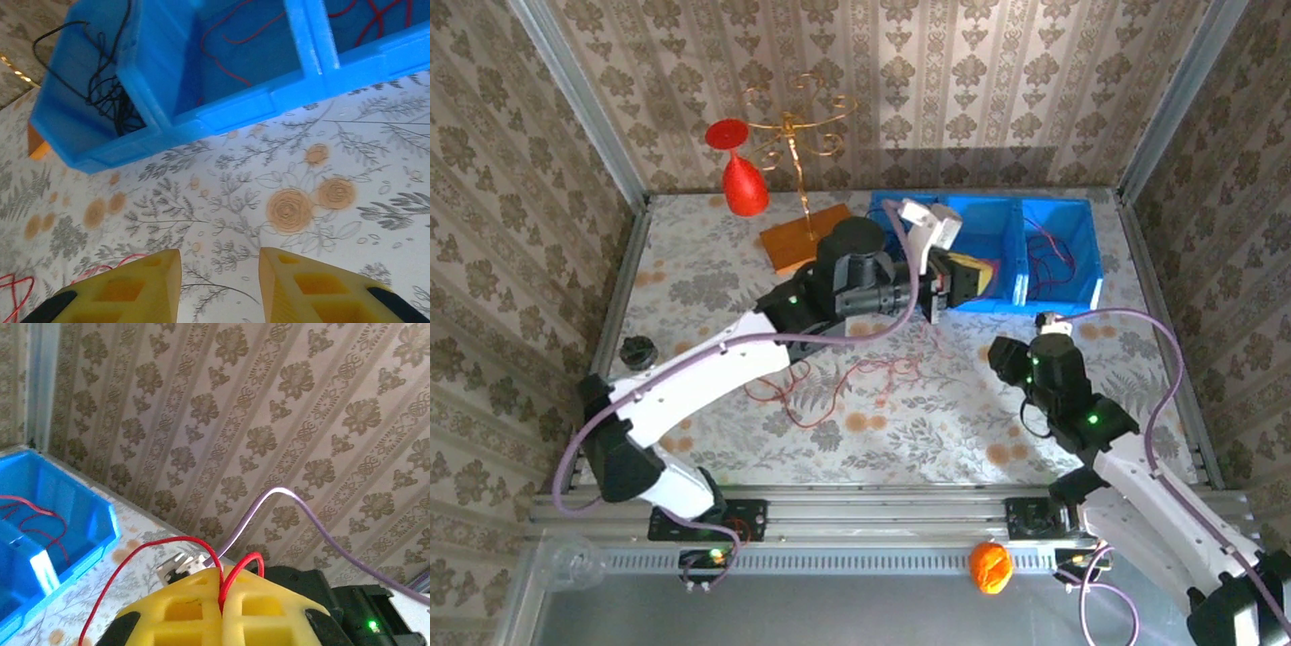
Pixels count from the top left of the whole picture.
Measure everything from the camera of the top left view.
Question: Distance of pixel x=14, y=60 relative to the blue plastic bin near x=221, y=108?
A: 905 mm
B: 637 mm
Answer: B

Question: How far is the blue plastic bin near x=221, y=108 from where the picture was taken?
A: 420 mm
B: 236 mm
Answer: B

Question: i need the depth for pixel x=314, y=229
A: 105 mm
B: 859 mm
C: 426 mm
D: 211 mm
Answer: D

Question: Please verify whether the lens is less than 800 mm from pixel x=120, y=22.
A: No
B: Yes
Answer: B

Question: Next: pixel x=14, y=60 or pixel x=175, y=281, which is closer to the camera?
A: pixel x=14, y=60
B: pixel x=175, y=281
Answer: B

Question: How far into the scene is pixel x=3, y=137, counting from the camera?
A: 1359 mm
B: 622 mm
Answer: B

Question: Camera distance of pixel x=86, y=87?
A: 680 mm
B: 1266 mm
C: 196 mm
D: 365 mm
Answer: D

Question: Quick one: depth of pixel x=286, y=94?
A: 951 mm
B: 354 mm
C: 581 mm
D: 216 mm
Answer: D

